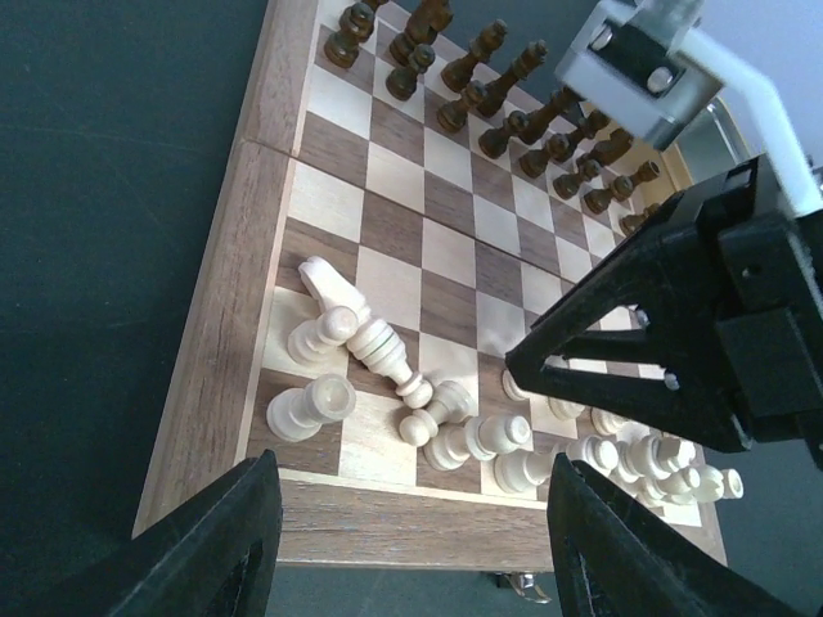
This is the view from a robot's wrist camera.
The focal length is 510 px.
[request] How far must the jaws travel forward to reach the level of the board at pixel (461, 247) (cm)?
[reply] 15.5 centimeters.
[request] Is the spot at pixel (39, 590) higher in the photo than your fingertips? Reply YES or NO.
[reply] NO.
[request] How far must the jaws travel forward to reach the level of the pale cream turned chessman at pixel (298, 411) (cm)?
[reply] 4.7 centimeters.
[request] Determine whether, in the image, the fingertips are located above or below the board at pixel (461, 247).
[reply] Below.
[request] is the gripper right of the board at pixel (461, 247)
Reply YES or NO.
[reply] NO.
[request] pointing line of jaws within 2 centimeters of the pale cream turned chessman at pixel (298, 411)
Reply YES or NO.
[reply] NO.
